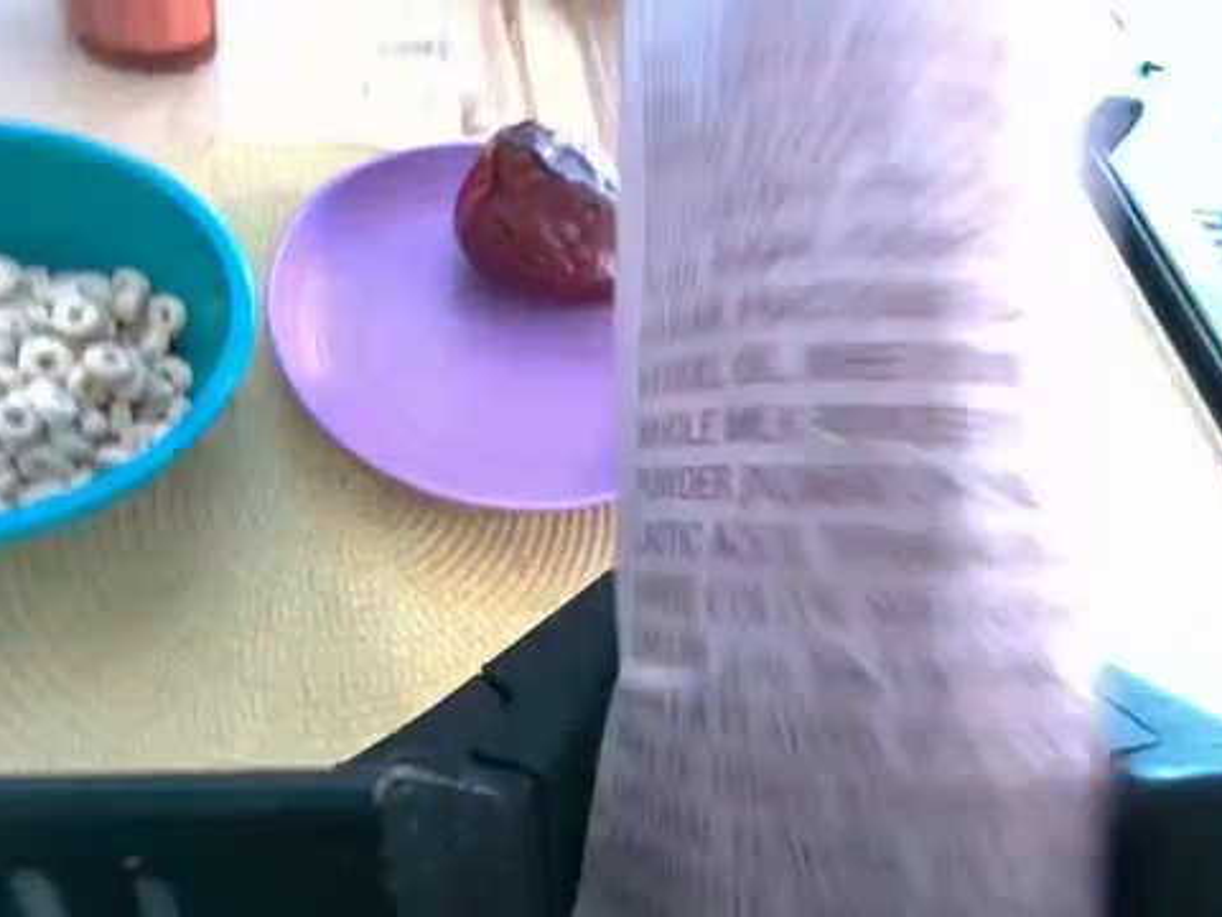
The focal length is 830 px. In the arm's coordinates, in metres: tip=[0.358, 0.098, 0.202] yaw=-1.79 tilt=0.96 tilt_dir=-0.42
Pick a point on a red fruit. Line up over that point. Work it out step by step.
Red fruit: at (540, 210)
Spot straight below the gripper: (779, 604)
Error right in the image ≈ -0.039 m
Error up in the image ≈ 0.229 m
Image right, in the arm's axes = (cos(yaw), sin(yaw)) = (cos(-1.79), sin(-1.79)) = (-0.217, -0.976)
Image up, in the arm's axes = (-sin(yaw), cos(yaw)) = (0.976, -0.217)
Move = error right × image right + error up × image up = -0.039 × (-0.217, -0.976) + 0.229 × (0.976, -0.217) = (0.232, -0.012) m
Target = tip + move = (0.358, 0.098) + (0.232, -0.012) = (0.590, 0.086) m
Distance to move = √(0.232² + (-0.012)²) = 0.232 m
Already lined up (within 0.02 m)? 0.232 ≥ 0.02, so no
